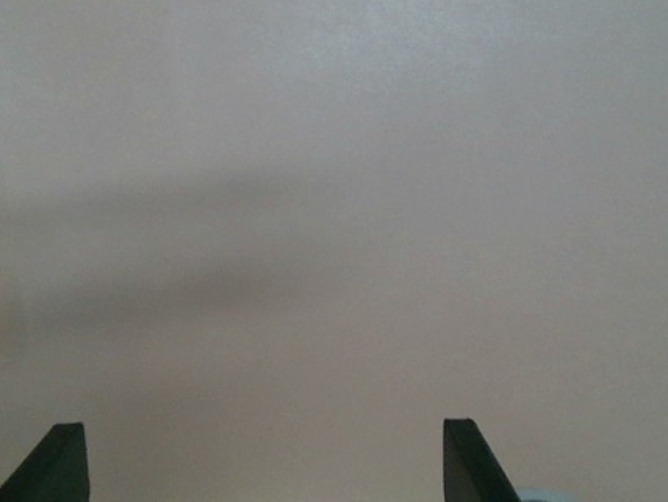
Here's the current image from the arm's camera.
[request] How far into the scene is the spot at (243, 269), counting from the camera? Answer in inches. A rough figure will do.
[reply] 25 inches
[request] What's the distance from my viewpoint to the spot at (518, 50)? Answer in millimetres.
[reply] 586 millimetres
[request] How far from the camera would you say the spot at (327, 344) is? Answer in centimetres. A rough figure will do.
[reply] 66 centimetres
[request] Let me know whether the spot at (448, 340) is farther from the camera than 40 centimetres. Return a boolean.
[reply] true
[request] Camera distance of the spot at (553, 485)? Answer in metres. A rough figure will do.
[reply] 0.71 metres
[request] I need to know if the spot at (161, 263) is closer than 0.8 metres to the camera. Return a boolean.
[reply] true
